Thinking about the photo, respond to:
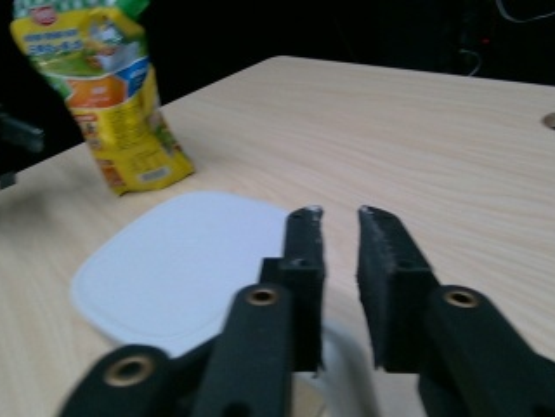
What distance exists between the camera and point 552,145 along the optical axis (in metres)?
0.334

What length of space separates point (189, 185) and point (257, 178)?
0.253 ft

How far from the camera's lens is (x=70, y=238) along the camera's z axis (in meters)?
0.384

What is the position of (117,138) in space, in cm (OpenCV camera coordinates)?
(-15.7, -6.9, 38.1)

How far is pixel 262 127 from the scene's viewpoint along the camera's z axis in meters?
0.498

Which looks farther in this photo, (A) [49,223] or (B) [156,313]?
(A) [49,223]

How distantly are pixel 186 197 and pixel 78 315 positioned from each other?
0.151m

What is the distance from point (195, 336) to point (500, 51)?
67.04 inches

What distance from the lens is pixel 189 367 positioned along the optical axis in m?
0.062

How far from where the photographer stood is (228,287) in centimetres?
28.4

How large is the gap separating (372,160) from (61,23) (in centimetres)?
31.3

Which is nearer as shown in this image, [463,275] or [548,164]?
[463,275]

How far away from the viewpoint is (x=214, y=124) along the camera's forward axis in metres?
0.544

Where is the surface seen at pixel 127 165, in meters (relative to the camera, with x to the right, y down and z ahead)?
(-0.154, -0.044, 0.399)

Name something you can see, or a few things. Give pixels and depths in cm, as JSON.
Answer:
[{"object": "lid", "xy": [177, 264], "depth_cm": 31.7}]

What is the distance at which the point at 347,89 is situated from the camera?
547 mm

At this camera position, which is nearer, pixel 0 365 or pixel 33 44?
pixel 0 365

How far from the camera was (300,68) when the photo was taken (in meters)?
0.667
